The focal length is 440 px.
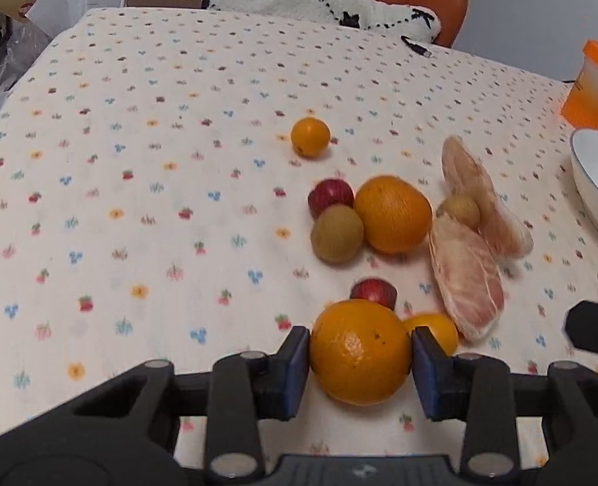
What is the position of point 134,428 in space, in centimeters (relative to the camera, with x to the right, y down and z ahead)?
(-3.1, 3.3, 7.1)

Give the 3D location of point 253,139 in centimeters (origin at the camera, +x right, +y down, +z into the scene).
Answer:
(-3.1, -6.8, 28.8)

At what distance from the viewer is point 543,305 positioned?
234 millimetres

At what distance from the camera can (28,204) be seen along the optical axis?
8.23 inches

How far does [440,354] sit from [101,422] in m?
0.09

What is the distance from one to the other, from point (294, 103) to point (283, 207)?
0.402 ft

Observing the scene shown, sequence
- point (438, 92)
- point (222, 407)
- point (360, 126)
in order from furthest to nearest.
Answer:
point (438, 92), point (360, 126), point (222, 407)

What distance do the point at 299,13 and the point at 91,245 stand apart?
0.72 metres

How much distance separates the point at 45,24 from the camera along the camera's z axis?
3.885ft

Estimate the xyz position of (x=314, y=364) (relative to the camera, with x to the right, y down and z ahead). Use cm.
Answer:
(0.5, 4.2, 14.7)

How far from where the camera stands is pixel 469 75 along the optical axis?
1.562 feet

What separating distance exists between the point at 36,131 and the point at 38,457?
258mm

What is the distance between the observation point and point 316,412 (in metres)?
0.17

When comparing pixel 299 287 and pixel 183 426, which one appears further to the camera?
pixel 299 287

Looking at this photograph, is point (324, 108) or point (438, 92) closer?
point (324, 108)

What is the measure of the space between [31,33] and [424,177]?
5.186 feet

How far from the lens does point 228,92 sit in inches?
12.72

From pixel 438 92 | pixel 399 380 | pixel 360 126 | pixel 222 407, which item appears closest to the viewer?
pixel 222 407

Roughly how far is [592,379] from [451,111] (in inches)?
13.97

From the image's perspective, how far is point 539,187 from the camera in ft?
1.06

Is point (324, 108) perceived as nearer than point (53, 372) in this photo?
No

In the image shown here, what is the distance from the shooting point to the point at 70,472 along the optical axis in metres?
0.06

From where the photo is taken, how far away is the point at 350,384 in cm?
13.7
